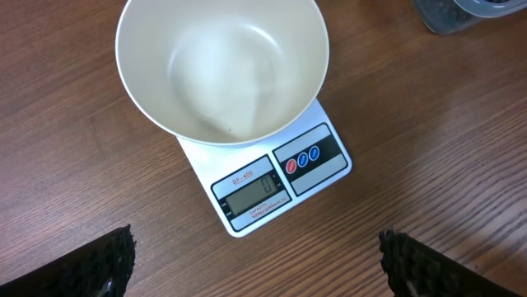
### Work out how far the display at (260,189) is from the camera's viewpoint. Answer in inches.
10.9 inches.

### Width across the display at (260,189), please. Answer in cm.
2.0 centimeters.

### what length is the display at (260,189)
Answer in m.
0.051 meters.

